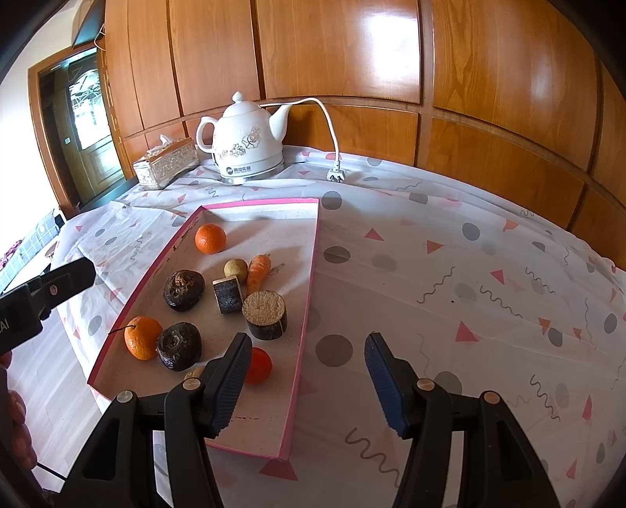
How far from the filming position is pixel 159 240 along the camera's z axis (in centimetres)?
34.4

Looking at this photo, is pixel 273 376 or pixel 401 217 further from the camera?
pixel 401 217

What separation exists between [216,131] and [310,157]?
21.5 cm

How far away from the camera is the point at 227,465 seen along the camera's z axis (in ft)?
0.403

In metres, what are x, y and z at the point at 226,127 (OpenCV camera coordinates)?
(-0.161, -0.288, 0.398)

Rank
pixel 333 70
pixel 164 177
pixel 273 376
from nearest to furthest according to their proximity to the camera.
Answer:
pixel 273 376, pixel 333 70, pixel 164 177

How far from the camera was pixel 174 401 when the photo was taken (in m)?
0.061

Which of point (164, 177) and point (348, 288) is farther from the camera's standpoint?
point (164, 177)

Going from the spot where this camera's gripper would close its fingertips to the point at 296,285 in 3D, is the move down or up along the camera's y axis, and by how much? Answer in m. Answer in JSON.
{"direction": "up", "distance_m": 0.023}

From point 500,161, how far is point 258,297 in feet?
1.579

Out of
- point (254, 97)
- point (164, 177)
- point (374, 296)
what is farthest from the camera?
point (164, 177)

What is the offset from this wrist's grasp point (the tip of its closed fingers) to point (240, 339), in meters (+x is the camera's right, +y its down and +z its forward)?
(-0.032, -0.006, -0.026)

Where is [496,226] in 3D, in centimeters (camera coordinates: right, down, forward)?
(29.3, -7.1, 28.3)

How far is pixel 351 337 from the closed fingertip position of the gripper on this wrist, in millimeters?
82

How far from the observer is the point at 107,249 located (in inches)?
13.59

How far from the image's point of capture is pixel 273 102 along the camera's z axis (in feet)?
1.567

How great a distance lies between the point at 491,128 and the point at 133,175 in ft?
5.460

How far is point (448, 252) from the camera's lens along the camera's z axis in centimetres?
27.9

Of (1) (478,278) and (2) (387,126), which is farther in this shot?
(2) (387,126)

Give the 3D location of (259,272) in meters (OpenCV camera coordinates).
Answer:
(-0.048, 0.000, 0.238)

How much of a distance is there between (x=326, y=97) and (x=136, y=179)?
73.3 cm

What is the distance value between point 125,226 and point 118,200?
27.2 centimetres

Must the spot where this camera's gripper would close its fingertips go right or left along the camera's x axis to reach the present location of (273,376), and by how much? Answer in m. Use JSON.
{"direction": "left", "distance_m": 0.027}

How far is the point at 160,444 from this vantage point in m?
0.128

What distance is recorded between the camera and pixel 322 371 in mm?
179

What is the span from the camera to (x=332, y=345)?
195 mm

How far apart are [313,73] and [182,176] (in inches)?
17.30
